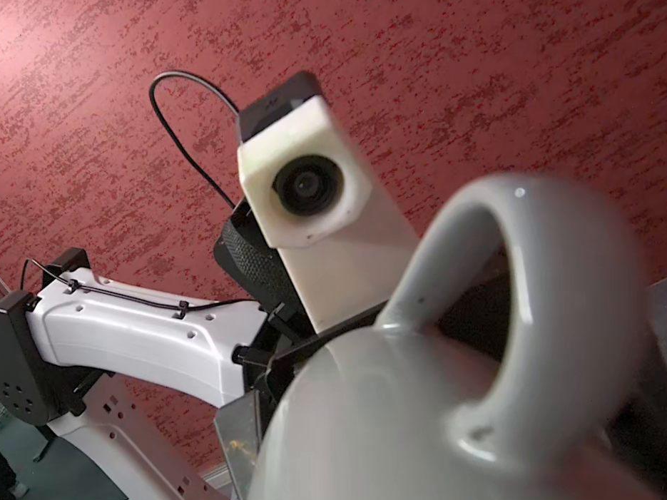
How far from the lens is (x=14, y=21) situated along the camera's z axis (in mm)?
582

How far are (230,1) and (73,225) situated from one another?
0.36m

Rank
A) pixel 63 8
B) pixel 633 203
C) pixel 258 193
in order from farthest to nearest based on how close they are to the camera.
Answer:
1. pixel 633 203
2. pixel 63 8
3. pixel 258 193

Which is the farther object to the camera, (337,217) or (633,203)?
(633,203)

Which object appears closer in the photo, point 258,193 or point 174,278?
point 258,193

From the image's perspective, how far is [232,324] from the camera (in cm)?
31.0

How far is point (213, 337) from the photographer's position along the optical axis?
0.30 meters

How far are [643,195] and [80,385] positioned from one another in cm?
72.9

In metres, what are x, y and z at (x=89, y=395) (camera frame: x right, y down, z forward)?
(-0.216, 0.120, 0.381)

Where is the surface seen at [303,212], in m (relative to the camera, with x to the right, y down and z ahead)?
(-0.011, -0.011, 0.153)

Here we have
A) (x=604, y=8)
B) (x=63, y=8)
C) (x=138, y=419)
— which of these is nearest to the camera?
(x=138, y=419)

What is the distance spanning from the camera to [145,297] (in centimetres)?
33.6

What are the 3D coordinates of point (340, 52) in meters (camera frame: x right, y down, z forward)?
(0.000, -0.227, 0.640)

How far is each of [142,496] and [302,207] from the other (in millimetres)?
376

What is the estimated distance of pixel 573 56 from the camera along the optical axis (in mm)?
675

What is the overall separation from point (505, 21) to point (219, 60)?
34.7 centimetres

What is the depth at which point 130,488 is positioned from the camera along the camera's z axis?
40.0cm

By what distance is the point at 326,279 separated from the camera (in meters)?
0.17

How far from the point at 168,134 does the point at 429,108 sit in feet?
1.10

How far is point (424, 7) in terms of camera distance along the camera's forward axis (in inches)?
25.07

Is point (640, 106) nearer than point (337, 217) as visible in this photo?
No

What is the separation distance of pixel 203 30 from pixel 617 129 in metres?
0.53

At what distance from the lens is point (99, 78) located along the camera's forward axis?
2.014ft
